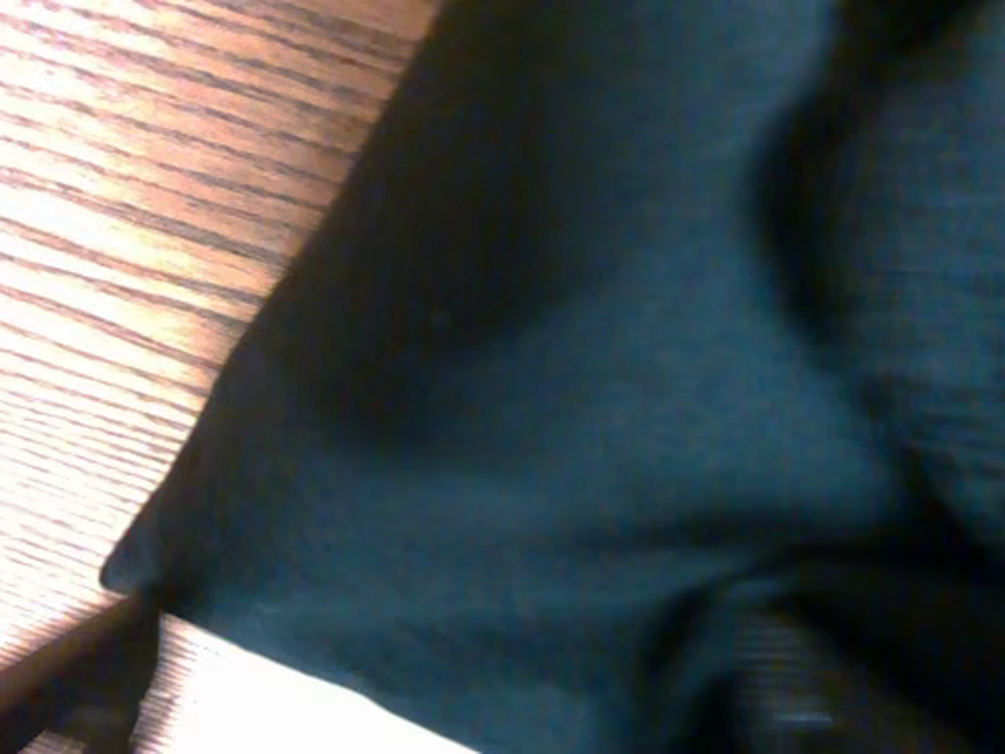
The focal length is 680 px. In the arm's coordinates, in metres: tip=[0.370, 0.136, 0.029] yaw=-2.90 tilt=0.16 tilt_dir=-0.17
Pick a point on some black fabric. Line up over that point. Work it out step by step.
Black fabric: pixel (635, 363)
Where the gripper would land: (482, 523)
Error right in the image ≈ 0.023 m
Error up in the image ≈ 0.029 m
Image right, in the arm's axes = (cos(yaw), sin(yaw)) = (cos(-2.90), sin(-2.90)) = (-0.971, -0.239)
Image up, in the arm's axes = (-sin(yaw), cos(yaw)) = (0.239, -0.971)
Move = error right × image right + error up × image up = 0.023 × (-0.971, -0.239) + 0.029 × (0.239, -0.971) = (-0.015, -0.034) m
Goal = tip + move = (0.370, 0.136) + (-0.015, -0.034) = (0.355, 0.102) m
Length of the move = √((-0.015)² + (-0.034)²) = 0.037 m
Lined up to begin with (within 0.02 m)? 0.037 ≥ 0.02, so no
